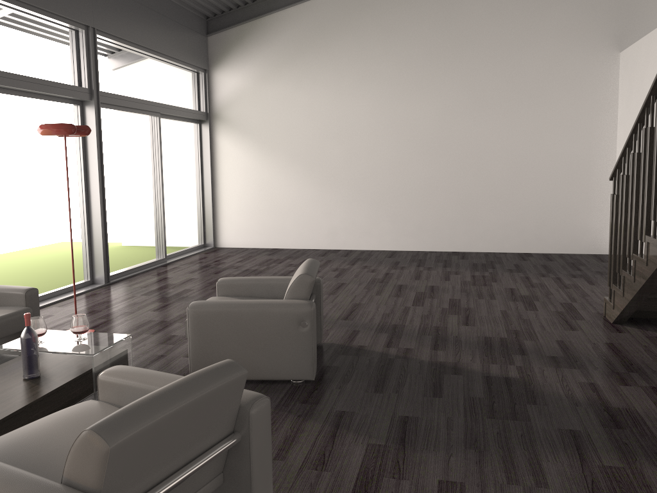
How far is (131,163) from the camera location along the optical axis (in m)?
10.3

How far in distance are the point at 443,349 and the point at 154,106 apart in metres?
5.67

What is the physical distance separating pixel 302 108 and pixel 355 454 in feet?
24.2

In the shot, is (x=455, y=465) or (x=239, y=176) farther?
(x=239, y=176)

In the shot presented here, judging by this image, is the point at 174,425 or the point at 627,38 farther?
the point at 627,38

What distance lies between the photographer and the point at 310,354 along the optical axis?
367 cm

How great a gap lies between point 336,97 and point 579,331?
229 inches

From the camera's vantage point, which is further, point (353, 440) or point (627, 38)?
point (627, 38)

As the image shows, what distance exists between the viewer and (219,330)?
3673 millimetres

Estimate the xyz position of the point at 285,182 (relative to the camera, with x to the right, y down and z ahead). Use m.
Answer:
(-0.74, -0.71, 9.70)

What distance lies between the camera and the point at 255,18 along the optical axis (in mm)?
9443

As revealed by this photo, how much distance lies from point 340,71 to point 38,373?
7175 millimetres

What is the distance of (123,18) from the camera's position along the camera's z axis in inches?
286

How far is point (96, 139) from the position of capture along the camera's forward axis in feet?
22.1

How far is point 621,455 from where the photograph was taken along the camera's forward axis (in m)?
2.76

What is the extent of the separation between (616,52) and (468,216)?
3210 millimetres

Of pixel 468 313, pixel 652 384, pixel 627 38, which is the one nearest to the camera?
pixel 652 384

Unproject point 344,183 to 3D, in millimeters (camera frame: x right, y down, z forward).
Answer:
(273, -687, 9479)

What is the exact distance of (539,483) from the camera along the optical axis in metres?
2.53

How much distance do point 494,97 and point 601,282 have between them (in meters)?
3.45

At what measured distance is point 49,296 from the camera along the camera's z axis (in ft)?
20.4

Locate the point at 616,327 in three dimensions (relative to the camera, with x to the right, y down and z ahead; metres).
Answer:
(2.47, 0.88, 4.87)

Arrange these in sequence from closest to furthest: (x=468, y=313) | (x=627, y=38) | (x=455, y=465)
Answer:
1. (x=455, y=465)
2. (x=468, y=313)
3. (x=627, y=38)
